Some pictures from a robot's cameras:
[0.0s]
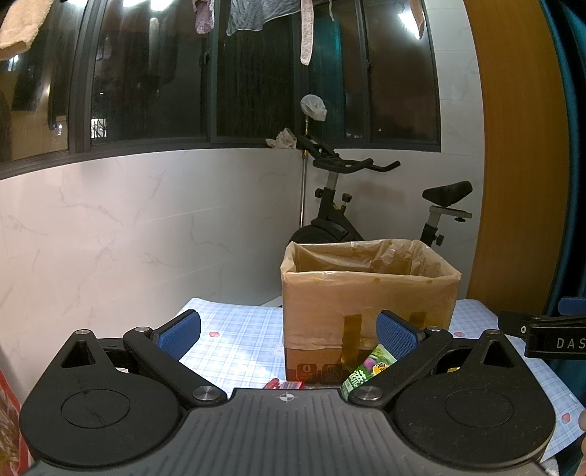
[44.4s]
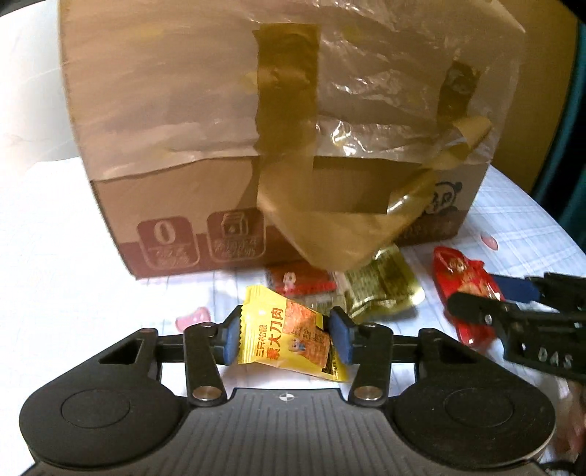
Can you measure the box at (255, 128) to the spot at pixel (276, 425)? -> ~0.12 m
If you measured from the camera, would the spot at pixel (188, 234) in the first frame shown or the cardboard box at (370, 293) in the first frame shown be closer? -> The cardboard box at (370, 293) in the first frame shown
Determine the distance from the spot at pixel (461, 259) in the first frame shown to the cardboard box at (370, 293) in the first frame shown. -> ~1.26 m
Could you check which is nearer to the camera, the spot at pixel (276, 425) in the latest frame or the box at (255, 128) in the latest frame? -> The spot at pixel (276, 425) in the latest frame
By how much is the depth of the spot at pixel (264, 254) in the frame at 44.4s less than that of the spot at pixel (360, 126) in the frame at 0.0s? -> 1.63 m
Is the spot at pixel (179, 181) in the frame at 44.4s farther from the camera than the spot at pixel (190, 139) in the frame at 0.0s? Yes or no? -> No
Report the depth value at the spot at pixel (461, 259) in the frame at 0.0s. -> ~1.28 m
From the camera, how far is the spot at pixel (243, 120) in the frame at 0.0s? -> ~1.61 m
